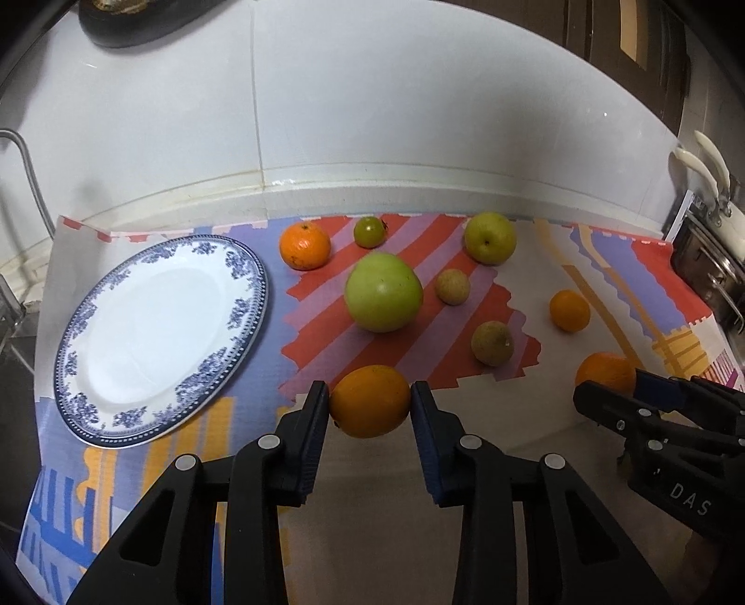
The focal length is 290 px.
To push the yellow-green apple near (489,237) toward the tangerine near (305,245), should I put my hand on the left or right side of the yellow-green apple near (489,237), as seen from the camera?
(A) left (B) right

B

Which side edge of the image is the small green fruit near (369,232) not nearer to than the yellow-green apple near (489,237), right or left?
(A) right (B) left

A

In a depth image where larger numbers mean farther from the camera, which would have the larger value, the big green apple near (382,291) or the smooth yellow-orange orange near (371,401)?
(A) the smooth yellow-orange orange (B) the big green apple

B

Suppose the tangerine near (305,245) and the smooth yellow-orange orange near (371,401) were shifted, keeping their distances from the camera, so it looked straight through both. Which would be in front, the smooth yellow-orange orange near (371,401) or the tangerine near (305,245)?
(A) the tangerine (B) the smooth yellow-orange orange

B

